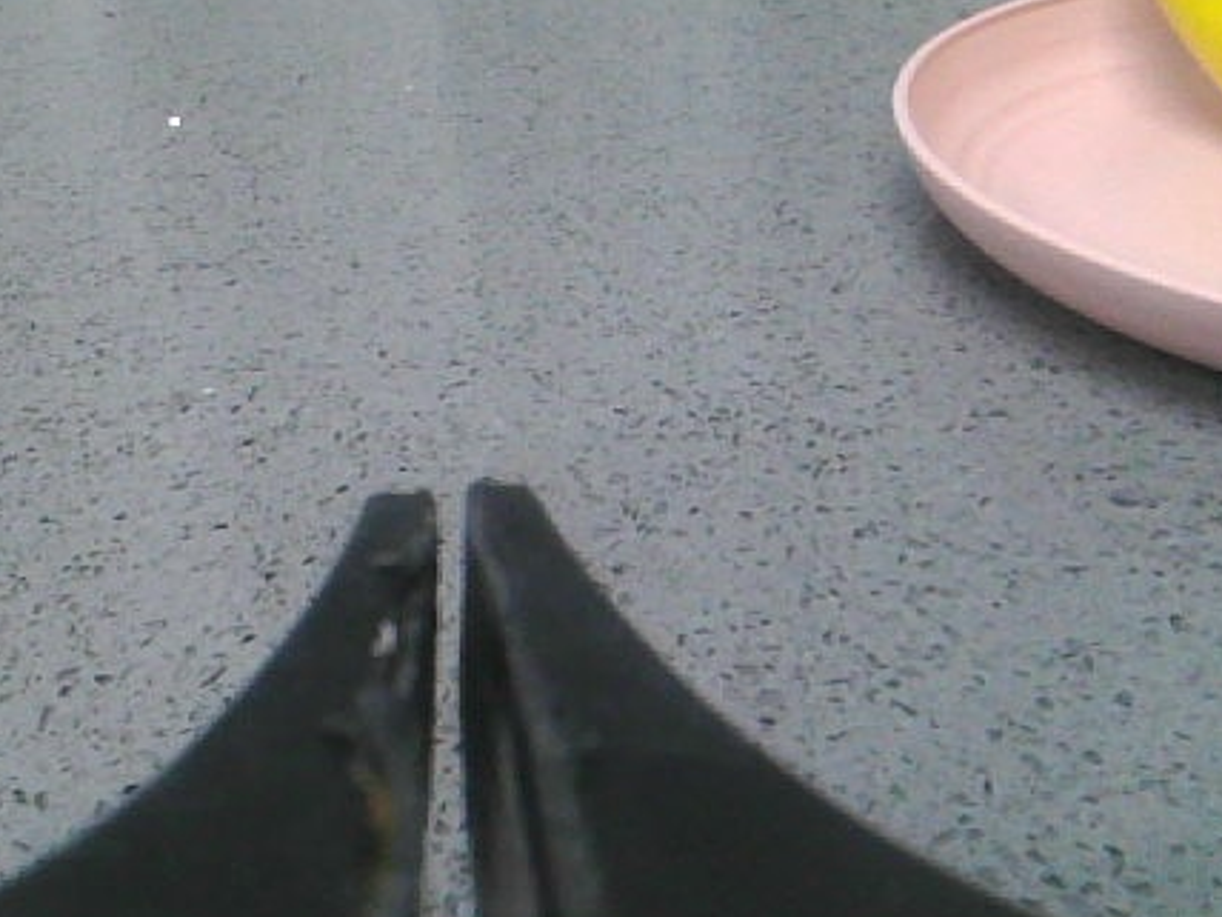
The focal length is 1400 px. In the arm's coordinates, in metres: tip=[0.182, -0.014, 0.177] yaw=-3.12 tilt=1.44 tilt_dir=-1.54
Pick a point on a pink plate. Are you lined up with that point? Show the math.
Pink plate: at (1080, 169)
Where the gripper would land if lowered vertically: below the image
Gap right in the image: about 0.148 m
Gap up in the image: about 0.208 m
Image right, in the arm's axes = (cos(yaw), sin(yaw)) = (cos(-3.12), sin(-3.12)) = (-1.000, -0.022)
Image up, in the arm's axes = (-sin(yaw), cos(yaw)) = (0.022, -1.000)
Move = gap right * image right + gap up * image up = 0.148 * (-1.000, -0.022) + 0.208 * (0.022, -1.000) = (-0.143, -0.211) m
New position = tip + move = (0.182, -0.014) + (-0.143, -0.211) = (0.039, -0.225) m
Distance to move = sqrt((-0.143)^2 + (-0.211)^2) = 0.255 m
Lined up (within 0.02 m)? 0.255 >= 0.02, so no
